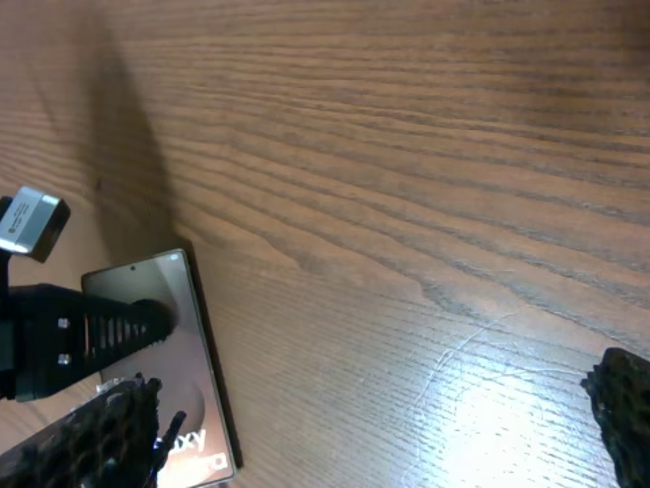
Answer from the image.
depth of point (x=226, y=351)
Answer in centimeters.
31.2 cm.
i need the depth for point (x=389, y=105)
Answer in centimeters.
22.7 cm.
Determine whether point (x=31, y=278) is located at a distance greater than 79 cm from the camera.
No.
